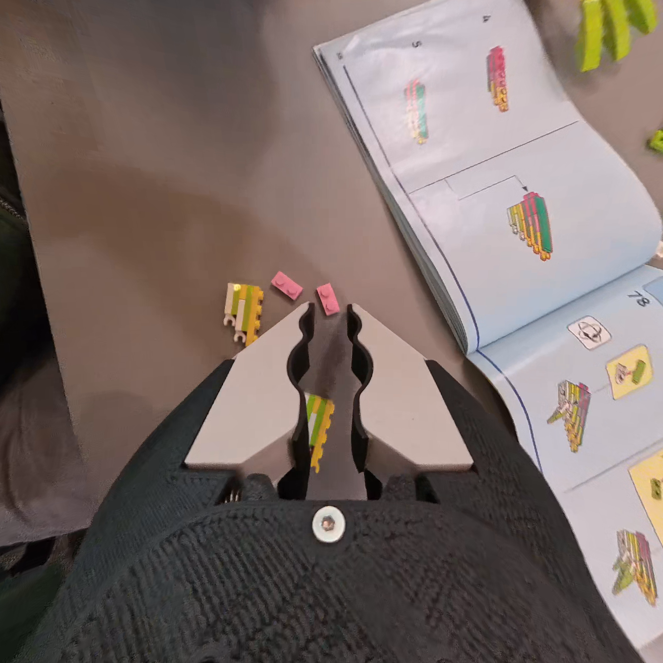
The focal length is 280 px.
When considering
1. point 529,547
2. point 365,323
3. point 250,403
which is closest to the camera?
point 529,547

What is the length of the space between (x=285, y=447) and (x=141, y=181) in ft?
0.545

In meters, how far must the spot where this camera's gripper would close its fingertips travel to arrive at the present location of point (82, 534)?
0.999

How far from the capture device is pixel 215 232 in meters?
0.154

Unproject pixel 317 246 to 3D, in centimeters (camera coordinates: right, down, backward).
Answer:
(-0.8, -4.8, -15.7)

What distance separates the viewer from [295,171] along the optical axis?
15.8cm

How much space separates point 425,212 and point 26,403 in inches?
13.17

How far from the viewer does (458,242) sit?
0.500 feet

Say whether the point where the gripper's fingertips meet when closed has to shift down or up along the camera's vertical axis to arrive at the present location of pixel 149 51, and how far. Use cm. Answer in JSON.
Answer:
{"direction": "up", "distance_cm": 14.2}

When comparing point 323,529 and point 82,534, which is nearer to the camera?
point 323,529

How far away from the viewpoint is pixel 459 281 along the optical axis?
15.0 centimetres

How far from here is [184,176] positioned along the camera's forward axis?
0.154 metres

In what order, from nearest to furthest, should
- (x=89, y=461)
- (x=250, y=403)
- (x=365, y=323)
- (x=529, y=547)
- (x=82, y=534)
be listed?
(x=529, y=547), (x=250, y=403), (x=365, y=323), (x=89, y=461), (x=82, y=534)

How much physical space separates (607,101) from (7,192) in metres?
0.395

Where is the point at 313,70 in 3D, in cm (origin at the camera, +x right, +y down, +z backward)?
(-1.0, -15.1, -16.1)

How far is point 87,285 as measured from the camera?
0.148 metres

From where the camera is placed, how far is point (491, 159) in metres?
0.162

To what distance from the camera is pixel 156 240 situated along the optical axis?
5.95 inches

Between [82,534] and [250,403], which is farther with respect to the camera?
[82,534]

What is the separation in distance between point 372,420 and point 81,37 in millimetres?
248

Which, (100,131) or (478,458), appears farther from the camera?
(100,131)

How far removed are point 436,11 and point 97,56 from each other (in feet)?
0.639

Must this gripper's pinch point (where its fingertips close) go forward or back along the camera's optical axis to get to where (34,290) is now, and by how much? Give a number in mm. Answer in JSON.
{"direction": "forward", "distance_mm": 63}

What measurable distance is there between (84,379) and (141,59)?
17.7 cm

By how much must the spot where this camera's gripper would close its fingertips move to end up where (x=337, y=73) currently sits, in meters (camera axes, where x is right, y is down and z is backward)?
(0.004, -0.133, -0.005)

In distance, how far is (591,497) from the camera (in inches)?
6.26

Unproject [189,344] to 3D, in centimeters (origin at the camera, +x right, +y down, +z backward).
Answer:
(-7.7, 0.7, -15.0)
